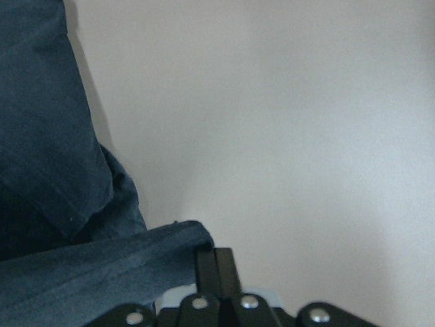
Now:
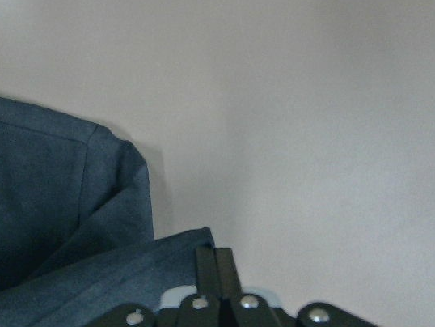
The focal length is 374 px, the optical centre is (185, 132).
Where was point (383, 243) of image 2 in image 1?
[234, 11]
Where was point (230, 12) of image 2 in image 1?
out of view
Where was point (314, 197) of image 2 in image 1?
out of view
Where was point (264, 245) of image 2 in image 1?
[144, 9]
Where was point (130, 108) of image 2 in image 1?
out of view
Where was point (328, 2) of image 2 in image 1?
out of view
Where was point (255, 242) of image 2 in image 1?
[137, 7]
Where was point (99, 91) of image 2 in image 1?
out of view
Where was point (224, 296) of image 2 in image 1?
on the gripper
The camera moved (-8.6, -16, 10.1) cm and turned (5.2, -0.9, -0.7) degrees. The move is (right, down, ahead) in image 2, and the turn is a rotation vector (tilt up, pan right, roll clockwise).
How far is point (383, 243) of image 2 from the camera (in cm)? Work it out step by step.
Same point in image 1: (234, 11)
Lens distortion: small
Without the rotation = (234, 11) rotated by (-5.2, 0.9, 0.7) degrees = (240, 48)
Parallax in y = 48 − 243 = -195 px
Pixels from centre = 48 − 132 = -84 px
Depth = (focal length × move down − pixels from centre × move ahead) / parallax = (374 × (-16) − (-84) × 10.1) / (-195) = (-5984 − (-848.4)) / (-195) = -5135.6 / (-195) = 26.3 cm
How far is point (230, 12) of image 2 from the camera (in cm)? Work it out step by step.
Same point in image 1: out of view, so can't triangulate
Estimated depth ≈ 30.0 cm
